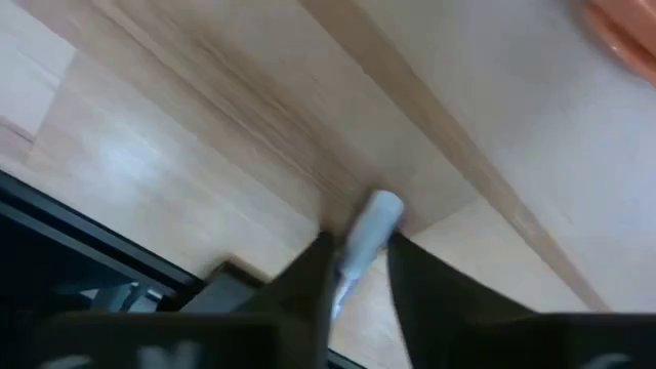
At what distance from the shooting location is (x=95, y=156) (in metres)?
0.07

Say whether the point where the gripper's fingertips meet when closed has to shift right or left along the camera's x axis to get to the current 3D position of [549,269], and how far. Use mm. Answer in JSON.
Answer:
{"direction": "right", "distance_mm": 48}

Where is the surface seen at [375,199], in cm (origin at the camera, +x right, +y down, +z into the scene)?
(1.1, 0.3, 7.6)

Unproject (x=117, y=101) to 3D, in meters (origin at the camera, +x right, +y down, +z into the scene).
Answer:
(-0.039, -0.016, 0.060)

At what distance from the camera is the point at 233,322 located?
0.116ft

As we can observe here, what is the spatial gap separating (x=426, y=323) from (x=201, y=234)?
5.6cm

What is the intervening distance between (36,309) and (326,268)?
95mm

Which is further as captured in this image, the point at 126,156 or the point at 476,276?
the point at 476,276

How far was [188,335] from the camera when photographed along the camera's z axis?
1.40 inches

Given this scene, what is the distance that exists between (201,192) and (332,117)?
33 mm

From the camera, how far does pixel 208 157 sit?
0.218 feet

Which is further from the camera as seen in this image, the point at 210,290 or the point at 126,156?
the point at 210,290

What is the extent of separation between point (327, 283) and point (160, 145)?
0.05m

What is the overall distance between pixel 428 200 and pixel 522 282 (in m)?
0.04

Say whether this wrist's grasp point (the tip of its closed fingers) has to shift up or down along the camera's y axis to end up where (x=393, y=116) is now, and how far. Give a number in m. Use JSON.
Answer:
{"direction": "up", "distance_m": 0.032}

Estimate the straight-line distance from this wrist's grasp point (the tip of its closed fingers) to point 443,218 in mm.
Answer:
37

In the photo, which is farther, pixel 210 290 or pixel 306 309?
pixel 210 290

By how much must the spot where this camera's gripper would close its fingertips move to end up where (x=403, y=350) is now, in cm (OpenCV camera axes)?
(1.5, 3.8, 0.6)

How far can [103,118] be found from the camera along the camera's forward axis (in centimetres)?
6.3

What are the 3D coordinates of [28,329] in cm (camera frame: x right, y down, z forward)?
(-10.2, 4.8, 11.2)

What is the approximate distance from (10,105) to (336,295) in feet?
0.27

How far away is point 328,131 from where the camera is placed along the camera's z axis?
0.216ft

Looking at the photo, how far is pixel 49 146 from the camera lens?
2.64 inches

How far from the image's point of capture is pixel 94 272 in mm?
91

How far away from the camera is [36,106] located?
0.06 m
